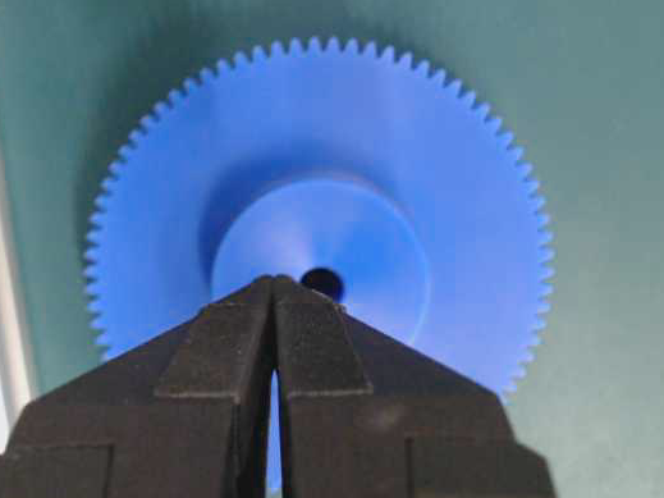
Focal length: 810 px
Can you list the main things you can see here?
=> A blue gear, dark gripper fingers, a green surface and a pale strip at the left edge.
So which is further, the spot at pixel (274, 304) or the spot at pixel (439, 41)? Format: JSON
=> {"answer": "spot at pixel (439, 41)"}
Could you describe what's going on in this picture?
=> A blue toothed gear with a raised round hub lies on a dull green surface, seen from above. The dark fingers of a gripper reach in from the bottom and cover the lower part of the gear. A pale strip runs along the left edge of the view.
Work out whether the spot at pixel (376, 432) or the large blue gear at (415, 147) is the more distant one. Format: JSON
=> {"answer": "large blue gear at (415, 147)"}
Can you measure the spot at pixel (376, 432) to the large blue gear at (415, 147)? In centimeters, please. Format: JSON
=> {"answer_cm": 14.1}
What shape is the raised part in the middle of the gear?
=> The raised part in the middle is round, with a small round hole in it.
